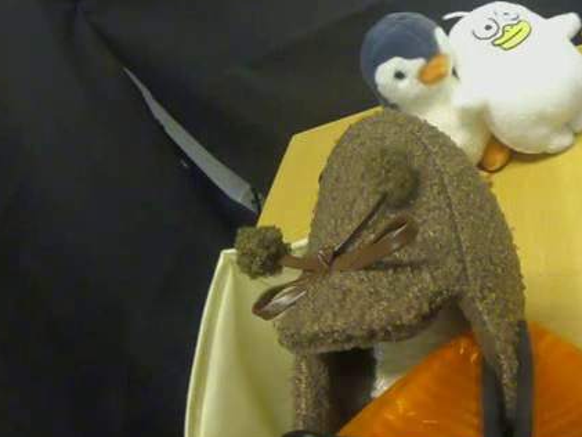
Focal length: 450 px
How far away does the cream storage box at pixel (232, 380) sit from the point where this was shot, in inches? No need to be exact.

14

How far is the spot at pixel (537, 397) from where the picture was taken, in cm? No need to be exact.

9

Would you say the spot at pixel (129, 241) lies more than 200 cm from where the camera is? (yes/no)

no

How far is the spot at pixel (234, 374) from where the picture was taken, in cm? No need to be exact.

37

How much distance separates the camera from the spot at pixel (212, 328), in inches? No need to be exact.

15

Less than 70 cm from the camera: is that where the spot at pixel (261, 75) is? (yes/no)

no

